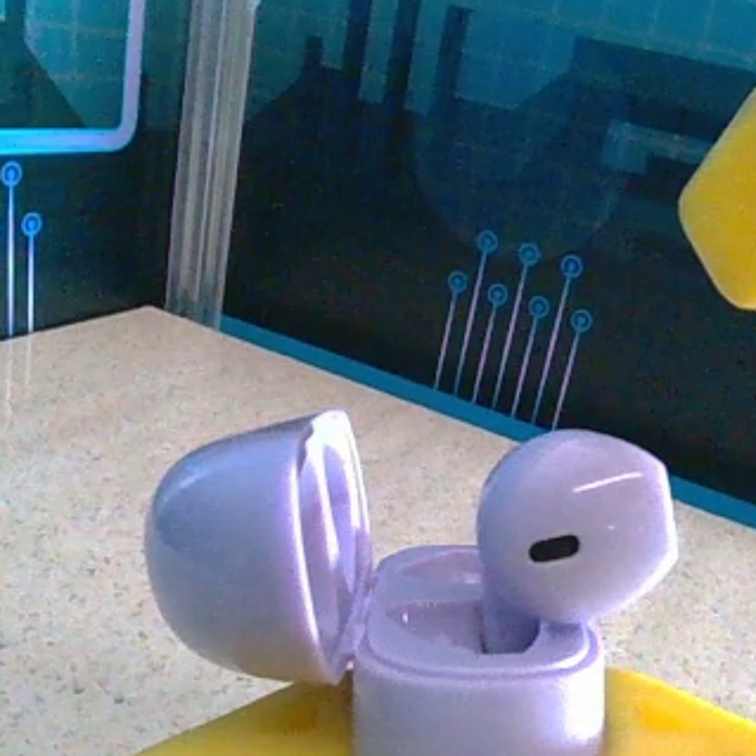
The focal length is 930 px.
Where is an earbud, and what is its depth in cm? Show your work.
Location: (577, 513)
Edges: (480, 546), (673, 532)
Apparent size = √((673 − 480)² + (546 − 532)²) = 194 px
True size ≈ 1.6 cm
Depth = focal length × true size / apparent size = 930 × 1.6 / 194 = 7.7 cm
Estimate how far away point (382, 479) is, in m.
0.60
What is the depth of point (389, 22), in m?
0.73
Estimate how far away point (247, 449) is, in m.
0.07
